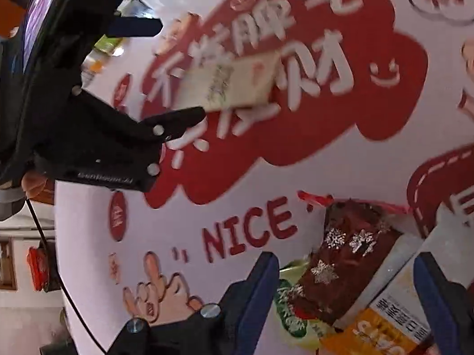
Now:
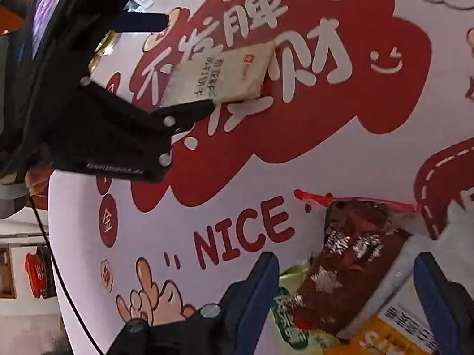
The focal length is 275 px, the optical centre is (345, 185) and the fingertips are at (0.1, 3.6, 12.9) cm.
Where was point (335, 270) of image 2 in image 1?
[333, 264]
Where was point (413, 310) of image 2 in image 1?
[403, 303]
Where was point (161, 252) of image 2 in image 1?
[170, 247]
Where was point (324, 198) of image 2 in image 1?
[324, 199]
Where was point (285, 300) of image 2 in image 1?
[287, 291]
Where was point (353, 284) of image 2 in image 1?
[349, 278]
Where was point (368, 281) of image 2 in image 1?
[362, 276]
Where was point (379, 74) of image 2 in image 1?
[378, 86]
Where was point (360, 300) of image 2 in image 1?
[355, 292]
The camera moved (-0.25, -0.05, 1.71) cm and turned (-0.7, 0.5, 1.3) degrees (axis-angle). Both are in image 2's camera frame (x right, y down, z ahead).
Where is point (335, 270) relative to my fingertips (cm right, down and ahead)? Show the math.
In image 1: (333, 264)
Lens distortion: small
With the camera's turn undone = (333, 264) rotated by (0.7, -0.5, -1.3) degrees = (332, 261)
Shift in y = 261 - 270 = -9 px, too small to triangulate
Depth ≈ 13.9 cm
Right of the camera ≈ -0.5 cm
Down from the camera ≈ 4.5 cm
Offset = (right, down, depth) - fingertips = (-0.5, 4.5, 13.9) - (0.1, 3.6, 12.9) = (-0.6, 0.9, 1.0) cm
Between the fingers? maybe
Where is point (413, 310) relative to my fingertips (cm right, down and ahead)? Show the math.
In image 1: (403, 303)
Lens distortion: too large to triangulate
Depth ≈ 13.8 cm
Right of the camera ≈ 3.8 cm
Down from the camera ≈ 7.0 cm
Offset = (right, down, depth) - fingertips = (3.8, 7.0, 13.8) - (0.1, 3.6, 12.9) = (3.7, 3.4, 0.9) cm
Between the fingers? no
